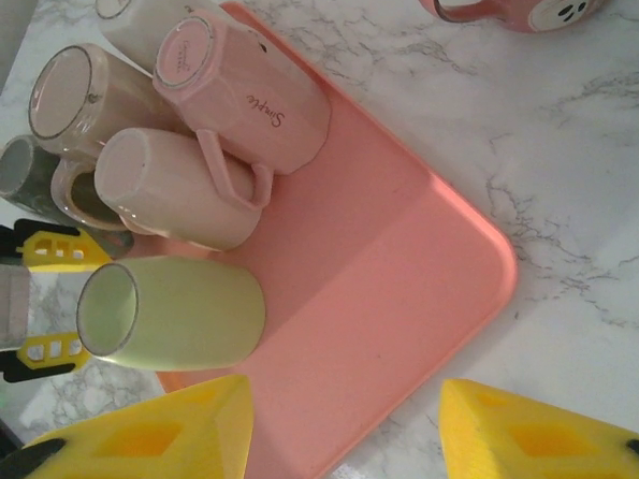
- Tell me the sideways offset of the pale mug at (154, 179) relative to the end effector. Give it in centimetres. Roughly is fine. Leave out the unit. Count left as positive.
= +12
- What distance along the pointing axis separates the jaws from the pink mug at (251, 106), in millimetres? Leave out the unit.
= 204
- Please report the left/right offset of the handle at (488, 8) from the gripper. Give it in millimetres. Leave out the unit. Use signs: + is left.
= -85
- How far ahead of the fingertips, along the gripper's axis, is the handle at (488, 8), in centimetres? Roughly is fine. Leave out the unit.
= 22
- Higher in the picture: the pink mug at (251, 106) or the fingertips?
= the pink mug at (251, 106)
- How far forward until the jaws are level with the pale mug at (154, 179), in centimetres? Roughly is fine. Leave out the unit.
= 19
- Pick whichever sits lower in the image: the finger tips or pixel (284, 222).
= the finger tips
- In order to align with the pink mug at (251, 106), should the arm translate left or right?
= left
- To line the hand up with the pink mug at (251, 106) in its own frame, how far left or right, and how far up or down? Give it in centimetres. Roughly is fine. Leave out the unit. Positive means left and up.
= +6, +3
